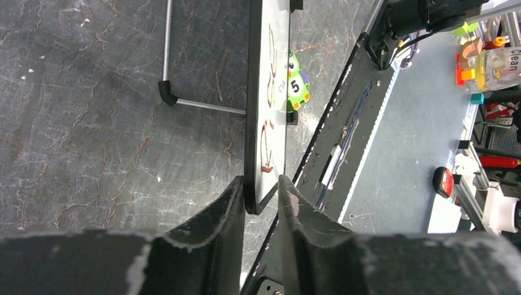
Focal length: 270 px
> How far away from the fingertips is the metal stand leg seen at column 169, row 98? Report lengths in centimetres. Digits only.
16.2
